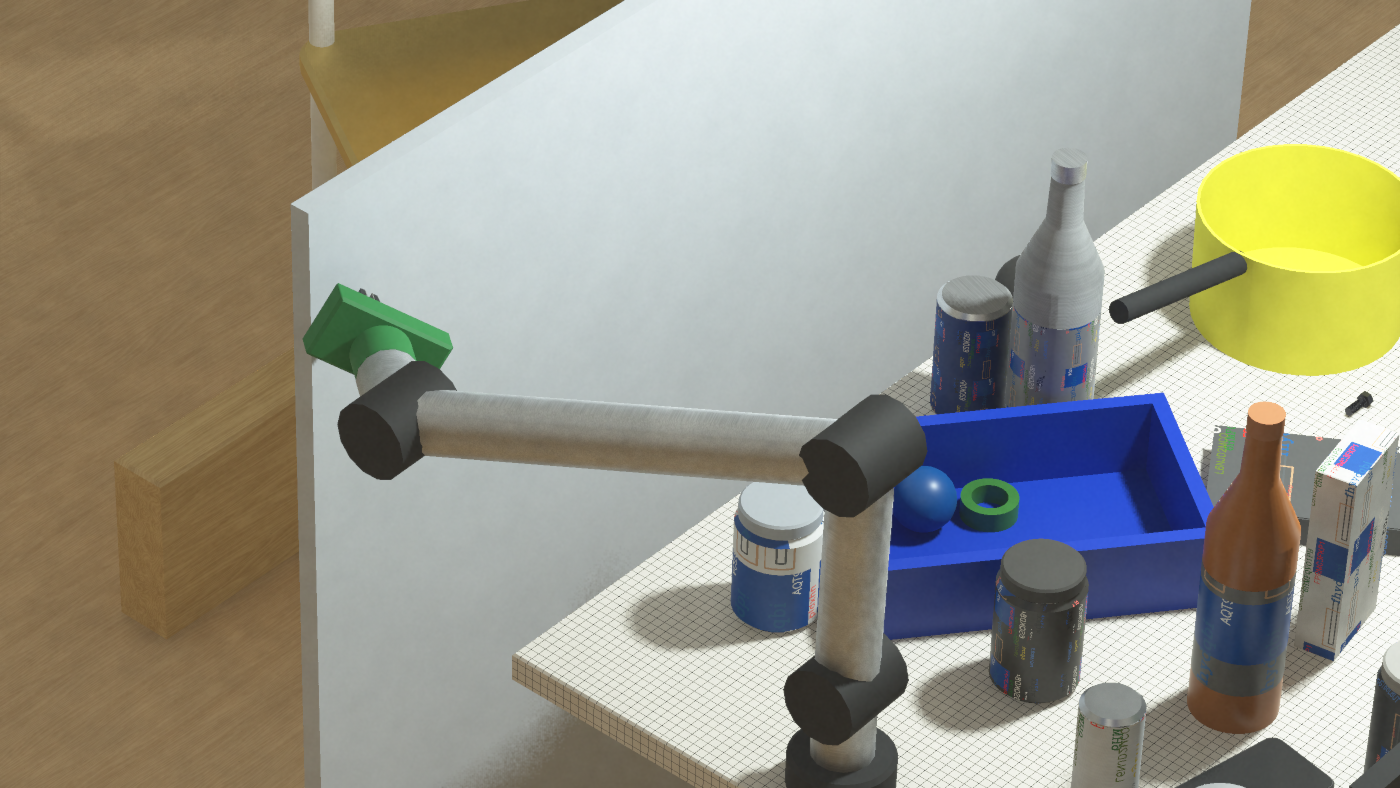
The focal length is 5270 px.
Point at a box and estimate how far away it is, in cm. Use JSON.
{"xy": [1346, 539], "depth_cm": 429.9}
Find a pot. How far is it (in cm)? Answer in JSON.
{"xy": [1291, 261], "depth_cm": 482.3}
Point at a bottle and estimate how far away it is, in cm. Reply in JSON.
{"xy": [1246, 588], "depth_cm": 420.8}
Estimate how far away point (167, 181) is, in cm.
637.2
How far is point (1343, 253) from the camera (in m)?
4.827
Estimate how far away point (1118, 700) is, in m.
4.123
